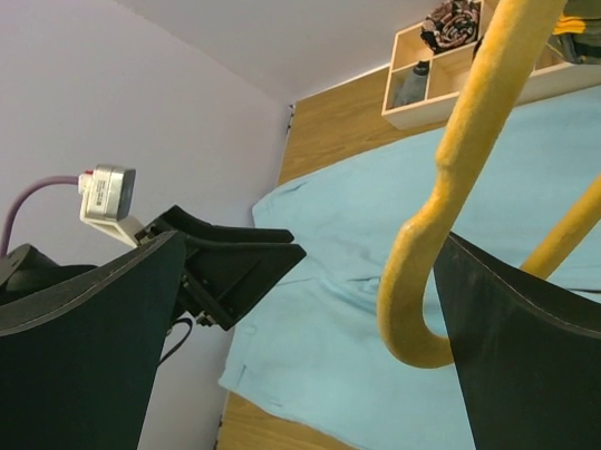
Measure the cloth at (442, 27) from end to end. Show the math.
Real span ≈ 8.4 cm
Edge pixels: (421, 36), (479, 13)
Apparent span = √((479 - 421)² + (36 - 13)²) = 62 px
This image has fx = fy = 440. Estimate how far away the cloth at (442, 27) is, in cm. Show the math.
Distance from the camera = focal length × real span / apparent span = 440 × 8.4 / 62 = 59.6 cm
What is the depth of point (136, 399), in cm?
11.2
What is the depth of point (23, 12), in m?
0.662
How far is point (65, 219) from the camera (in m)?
0.668
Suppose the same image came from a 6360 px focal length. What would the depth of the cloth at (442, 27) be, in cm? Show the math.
Distance from the camera = focal length × real span / apparent span = 6360 × 8.4 / 62 = 861.7 cm
